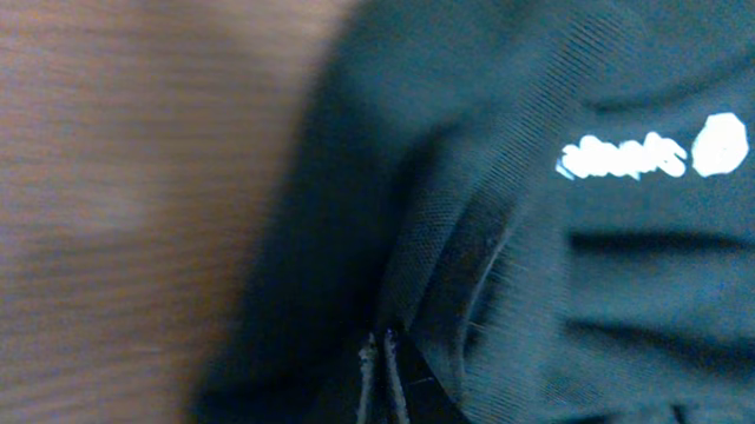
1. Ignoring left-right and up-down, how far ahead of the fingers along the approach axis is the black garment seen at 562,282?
That'd be 2.6 centimeters.
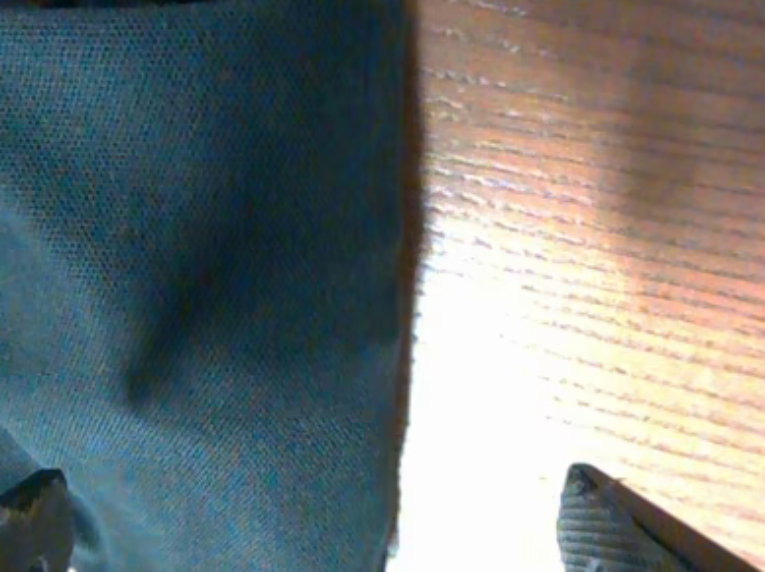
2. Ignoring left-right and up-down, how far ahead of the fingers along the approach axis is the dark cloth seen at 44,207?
That'd be 3.9 centimeters.
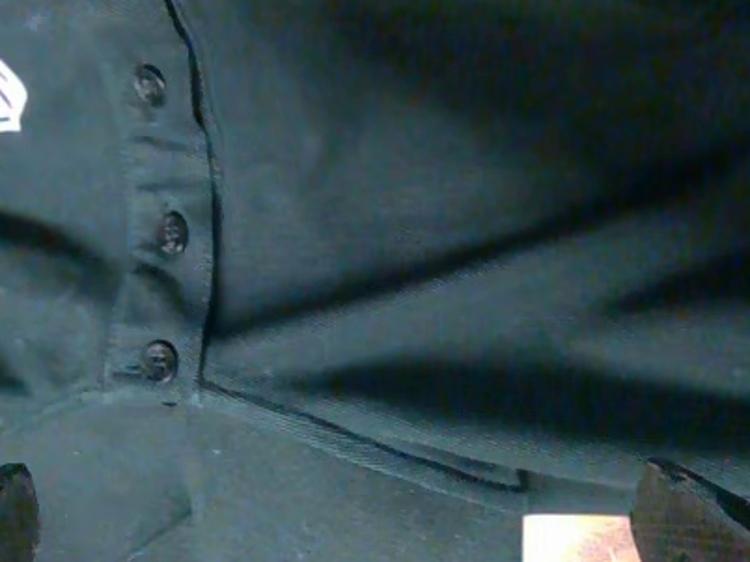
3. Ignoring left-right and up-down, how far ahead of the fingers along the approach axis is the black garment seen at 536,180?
That'd be 9.1 centimeters.
